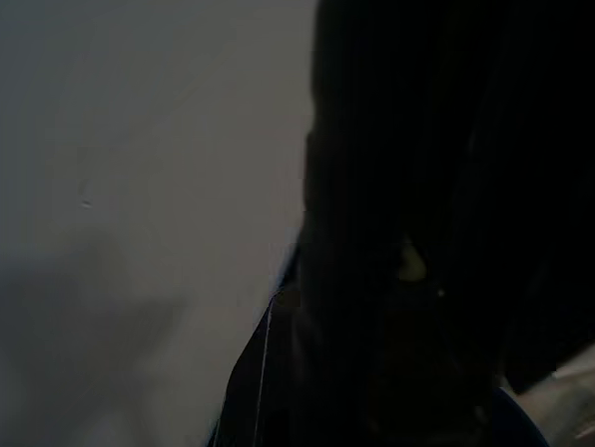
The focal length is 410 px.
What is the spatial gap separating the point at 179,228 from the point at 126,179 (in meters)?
0.046

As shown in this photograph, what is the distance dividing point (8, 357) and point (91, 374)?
0.185 feet

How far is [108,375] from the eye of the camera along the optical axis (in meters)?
0.309

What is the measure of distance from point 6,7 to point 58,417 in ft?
0.964

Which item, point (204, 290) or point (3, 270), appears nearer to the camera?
point (3, 270)

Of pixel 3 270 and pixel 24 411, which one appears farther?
pixel 24 411

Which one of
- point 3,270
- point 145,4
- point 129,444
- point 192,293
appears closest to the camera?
point 145,4

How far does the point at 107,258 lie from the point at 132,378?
12.5 cm

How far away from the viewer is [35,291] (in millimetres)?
243

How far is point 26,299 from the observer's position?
244mm

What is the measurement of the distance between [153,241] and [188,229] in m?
0.022

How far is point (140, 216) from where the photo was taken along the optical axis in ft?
0.785

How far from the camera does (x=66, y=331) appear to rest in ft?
0.884

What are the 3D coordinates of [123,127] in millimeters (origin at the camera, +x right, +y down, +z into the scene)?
(-88, -49, 204)

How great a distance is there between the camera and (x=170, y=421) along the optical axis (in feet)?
1.218

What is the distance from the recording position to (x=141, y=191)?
230mm

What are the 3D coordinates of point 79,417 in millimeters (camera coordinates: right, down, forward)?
(-176, 156, 327)

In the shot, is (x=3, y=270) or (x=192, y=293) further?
(x=192, y=293)

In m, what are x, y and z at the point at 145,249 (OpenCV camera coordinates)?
(-0.095, 0.016, 0.254)

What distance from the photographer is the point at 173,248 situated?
26.2cm

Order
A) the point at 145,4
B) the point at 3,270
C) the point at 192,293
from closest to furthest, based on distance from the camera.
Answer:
1. the point at 145,4
2. the point at 3,270
3. the point at 192,293

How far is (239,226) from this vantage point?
27.0 centimetres

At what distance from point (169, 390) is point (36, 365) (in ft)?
0.351
